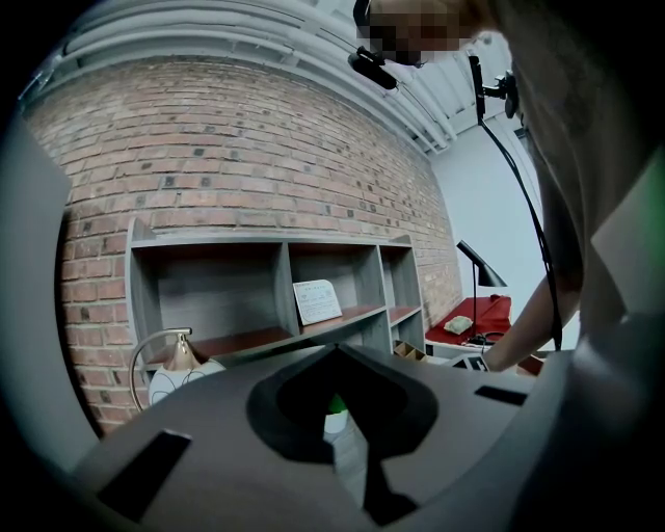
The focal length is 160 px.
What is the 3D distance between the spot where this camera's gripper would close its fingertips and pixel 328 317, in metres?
0.33

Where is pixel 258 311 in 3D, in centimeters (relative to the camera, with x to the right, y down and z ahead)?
(-20.4, 12.4, 40.0)

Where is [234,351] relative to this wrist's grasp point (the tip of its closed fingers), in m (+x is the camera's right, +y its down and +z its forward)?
(-0.194, 0.110, 0.138)

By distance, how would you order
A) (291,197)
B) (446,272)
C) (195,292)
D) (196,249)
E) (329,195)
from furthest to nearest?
(446,272) → (329,195) → (291,197) → (195,292) → (196,249)

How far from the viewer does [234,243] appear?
28.0 centimetres

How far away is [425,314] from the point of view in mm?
935

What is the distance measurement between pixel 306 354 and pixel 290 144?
0.74 metres

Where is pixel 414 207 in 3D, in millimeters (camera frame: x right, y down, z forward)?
(620, -447, 1064)

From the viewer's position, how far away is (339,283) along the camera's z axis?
56.6cm

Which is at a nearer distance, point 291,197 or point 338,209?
point 291,197

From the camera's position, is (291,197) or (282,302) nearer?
(282,302)

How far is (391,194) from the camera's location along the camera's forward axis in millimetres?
902

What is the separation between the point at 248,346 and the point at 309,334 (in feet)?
0.43

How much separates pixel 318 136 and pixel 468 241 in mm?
1948

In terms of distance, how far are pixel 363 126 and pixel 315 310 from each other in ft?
4.16

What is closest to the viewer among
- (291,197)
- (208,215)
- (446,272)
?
(208,215)

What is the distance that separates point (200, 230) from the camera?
350 mm

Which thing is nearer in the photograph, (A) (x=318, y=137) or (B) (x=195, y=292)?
(B) (x=195, y=292)

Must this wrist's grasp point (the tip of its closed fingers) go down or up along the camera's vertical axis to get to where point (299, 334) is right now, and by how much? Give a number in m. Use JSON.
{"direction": "down", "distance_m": 0.095}

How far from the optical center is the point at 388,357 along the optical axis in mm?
80

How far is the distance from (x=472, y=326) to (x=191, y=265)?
4.538ft

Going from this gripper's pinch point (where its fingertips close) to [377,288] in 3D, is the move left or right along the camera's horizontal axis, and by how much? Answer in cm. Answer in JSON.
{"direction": "right", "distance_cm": 14.7}

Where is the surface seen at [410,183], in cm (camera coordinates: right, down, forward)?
(65.2, -68.8, 112.7)

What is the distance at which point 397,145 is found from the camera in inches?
45.88

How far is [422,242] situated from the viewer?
1.04 meters

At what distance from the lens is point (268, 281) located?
0.43m

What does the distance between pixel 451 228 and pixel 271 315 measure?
2.17 metres
